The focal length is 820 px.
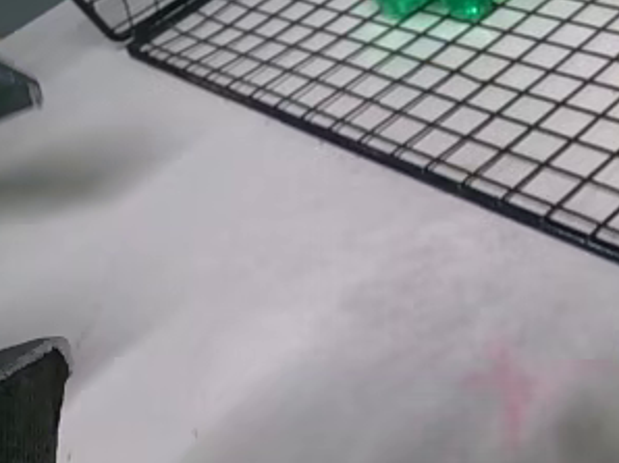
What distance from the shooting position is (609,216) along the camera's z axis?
0.632ft

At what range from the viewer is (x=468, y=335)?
6.99 inches

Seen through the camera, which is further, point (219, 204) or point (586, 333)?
point (219, 204)

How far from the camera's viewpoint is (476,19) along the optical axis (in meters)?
0.275

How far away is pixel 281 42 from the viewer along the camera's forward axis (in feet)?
0.971

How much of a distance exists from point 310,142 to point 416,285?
0.071m

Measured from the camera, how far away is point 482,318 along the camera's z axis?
18.0 centimetres

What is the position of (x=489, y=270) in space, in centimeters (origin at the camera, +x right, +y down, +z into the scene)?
(4.1, 0.9, 19.0)

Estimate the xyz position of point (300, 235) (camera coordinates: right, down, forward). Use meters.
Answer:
(-0.003, 0.001, 0.216)

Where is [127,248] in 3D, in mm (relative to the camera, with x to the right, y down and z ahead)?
(-51, 5, 228)

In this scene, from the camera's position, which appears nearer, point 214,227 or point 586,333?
point 586,333

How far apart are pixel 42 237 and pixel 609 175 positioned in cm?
15.7

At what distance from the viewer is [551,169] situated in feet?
0.696

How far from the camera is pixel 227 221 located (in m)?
0.227

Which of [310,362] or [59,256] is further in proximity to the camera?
[59,256]

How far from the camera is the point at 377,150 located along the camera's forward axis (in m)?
0.233

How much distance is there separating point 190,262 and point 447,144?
77 millimetres

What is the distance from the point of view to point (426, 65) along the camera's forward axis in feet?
0.866

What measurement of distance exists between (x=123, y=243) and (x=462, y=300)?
98mm

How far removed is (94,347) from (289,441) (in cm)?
6.2

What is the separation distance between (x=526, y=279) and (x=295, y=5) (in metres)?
0.169
